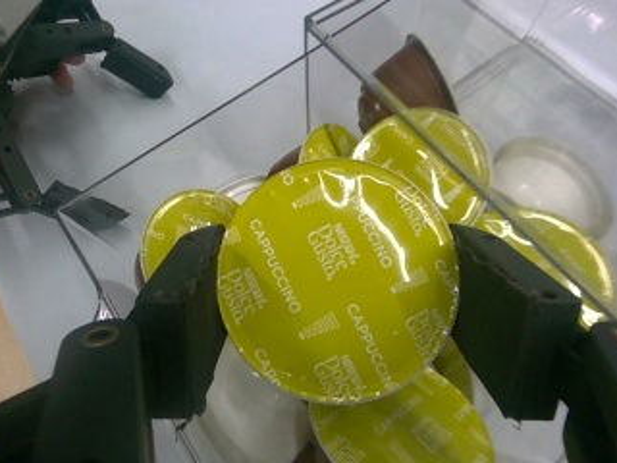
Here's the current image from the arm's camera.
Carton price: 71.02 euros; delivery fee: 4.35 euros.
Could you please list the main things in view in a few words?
Capsules, a clear box, dark gripper jaws, a pale surface.
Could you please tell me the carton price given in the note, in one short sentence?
The carton price is 71.02 euros.
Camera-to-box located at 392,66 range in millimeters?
Approx. 170 millimetres
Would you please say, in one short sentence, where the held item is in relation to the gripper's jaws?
It is between the two dark jaws of the gripper.
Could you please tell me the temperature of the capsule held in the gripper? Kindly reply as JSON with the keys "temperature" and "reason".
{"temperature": null, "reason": "The temperature can't be told from a photo."}
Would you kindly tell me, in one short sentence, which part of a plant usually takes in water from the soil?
The roots usually take in water from the soil.
